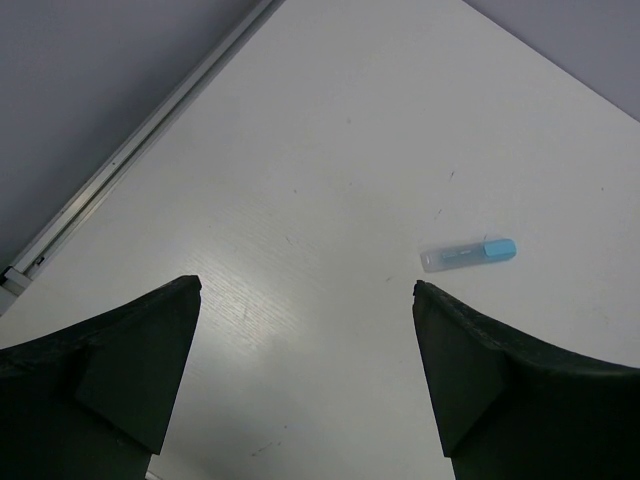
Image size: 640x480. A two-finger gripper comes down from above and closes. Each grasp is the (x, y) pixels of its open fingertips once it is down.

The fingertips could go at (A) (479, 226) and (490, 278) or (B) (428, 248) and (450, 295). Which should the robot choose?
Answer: A

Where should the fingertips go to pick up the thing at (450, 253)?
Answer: [[463, 235], [473, 273]]

